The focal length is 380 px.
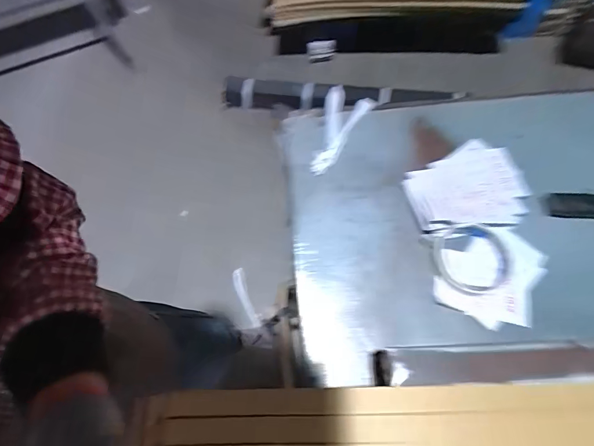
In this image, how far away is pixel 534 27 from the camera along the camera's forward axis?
1733mm

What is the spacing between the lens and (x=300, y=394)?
1.070 ft

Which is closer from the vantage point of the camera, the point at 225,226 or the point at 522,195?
the point at 522,195

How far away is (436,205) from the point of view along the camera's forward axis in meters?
0.475

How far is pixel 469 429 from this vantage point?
304 millimetres

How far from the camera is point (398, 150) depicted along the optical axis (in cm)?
53.2

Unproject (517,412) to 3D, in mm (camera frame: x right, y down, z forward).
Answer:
(182, 156, 313)

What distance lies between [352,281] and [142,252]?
1592mm

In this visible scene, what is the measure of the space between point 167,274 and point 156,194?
39.5cm

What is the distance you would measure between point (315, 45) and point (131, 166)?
1085 millimetres

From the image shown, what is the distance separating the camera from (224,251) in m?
1.781

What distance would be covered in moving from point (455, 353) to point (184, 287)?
64.23 inches

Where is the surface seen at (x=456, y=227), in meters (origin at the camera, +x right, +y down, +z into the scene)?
(0.197, 0.005, 0.470)

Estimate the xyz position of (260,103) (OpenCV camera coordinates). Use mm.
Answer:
(-167, -544, 1726)

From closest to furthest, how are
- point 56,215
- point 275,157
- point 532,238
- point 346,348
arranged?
point 56,215 → point 346,348 → point 532,238 → point 275,157

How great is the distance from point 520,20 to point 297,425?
201.6 cm

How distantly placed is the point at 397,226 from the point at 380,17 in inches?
59.62

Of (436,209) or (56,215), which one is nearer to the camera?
(56,215)

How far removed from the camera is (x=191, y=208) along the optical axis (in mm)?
1778

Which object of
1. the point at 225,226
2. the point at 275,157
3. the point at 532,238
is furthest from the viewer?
the point at 225,226

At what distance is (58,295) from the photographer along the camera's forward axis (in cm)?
25.0

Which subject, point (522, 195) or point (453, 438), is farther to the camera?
point (522, 195)

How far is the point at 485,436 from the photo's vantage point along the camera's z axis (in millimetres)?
303
